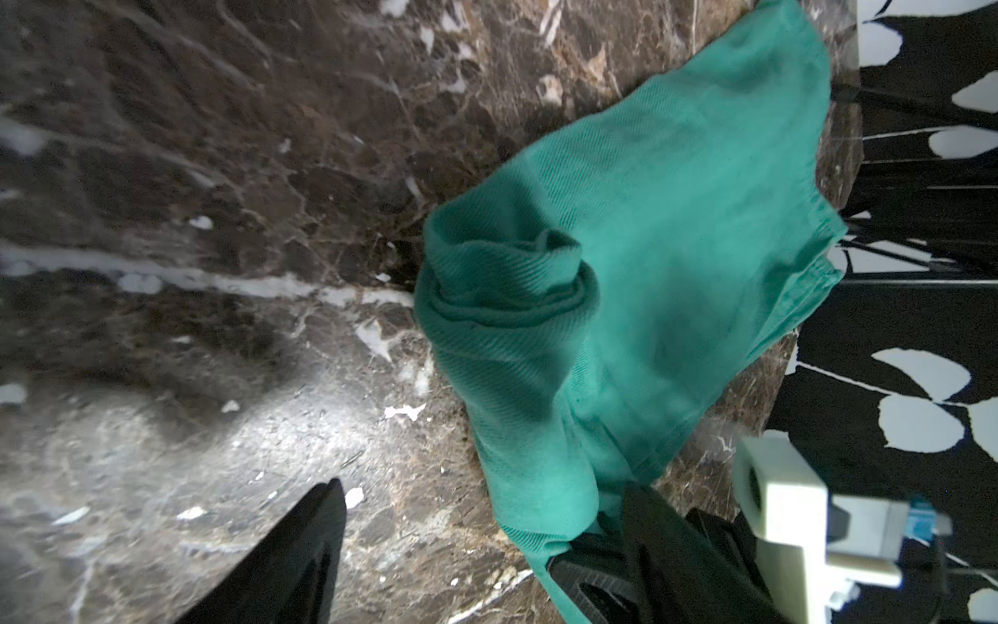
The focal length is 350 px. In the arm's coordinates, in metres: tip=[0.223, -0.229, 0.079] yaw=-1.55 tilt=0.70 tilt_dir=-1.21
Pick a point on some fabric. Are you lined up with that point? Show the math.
Fabric: pixel (625, 265)
Where the gripper would land if lowered straight down: (393, 401)
Error right in the image ≈ 0.131 m
Error up in the image ≈ 0.042 m
Image right, in the arm's axes = (cos(yaw), sin(yaw)) = (cos(-1.55), sin(-1.55)) = (0.021, -1.000)
Image up, in the arm's axes = (-sin(yaw), cos(yaw)) = (1.000, 0.021)
Move = error right × image right + error up × image up = 0.131 × (0.021, -1.000) + 0.042 × (1.000, 0.021) = (0.045, -0.130) m
Target = tip + move = (0.223, -0.229) + (0.045, -0.130) = (0.268, -0.359) m
Length of the move = √(0.045² + (-0.130)²) = 0.138 m
Lined up (within 0.02 m)? 0.138 ≥ 0.02, so no
